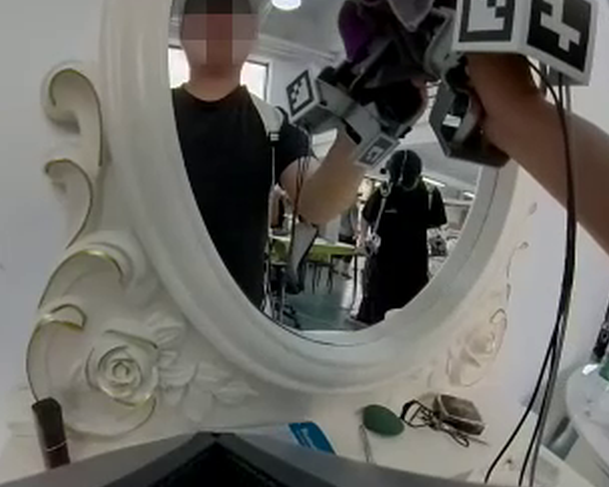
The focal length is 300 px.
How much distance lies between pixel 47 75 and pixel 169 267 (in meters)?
0.163

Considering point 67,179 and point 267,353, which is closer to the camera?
point 67,179

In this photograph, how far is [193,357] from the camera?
0.774 feet

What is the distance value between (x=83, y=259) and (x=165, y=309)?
0.076 metres

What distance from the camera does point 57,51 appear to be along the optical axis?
0.158 metres

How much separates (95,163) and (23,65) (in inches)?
4.00

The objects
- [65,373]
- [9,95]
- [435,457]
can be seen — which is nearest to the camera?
[9,95]

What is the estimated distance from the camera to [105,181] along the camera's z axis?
180mm

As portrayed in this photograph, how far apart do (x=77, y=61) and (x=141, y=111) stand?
0.057 m

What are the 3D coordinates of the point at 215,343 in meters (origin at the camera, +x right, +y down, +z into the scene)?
(-0.072, 0.083, 0.234)

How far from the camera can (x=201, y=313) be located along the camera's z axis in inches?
8.71

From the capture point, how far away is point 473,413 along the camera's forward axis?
0.381 metres

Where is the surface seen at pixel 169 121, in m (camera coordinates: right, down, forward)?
(-0.088, -0.087, 0.189)

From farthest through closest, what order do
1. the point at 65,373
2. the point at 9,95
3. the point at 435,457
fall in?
1. the point at 435,457
2. the point at 65,373
3. the point at 9,95

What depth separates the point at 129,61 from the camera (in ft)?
0.555

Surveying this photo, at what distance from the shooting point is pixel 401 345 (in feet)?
1.188

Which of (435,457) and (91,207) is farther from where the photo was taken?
(435,457)

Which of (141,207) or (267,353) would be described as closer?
(141,207)

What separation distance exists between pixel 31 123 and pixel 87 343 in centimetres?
18.1

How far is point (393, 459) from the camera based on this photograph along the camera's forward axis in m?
0.289

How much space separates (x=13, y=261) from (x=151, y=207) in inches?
5.30

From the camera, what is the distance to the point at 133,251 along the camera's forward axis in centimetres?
19.2

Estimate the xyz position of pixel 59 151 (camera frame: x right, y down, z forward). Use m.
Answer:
(-0.156, -0.069, 0.156)
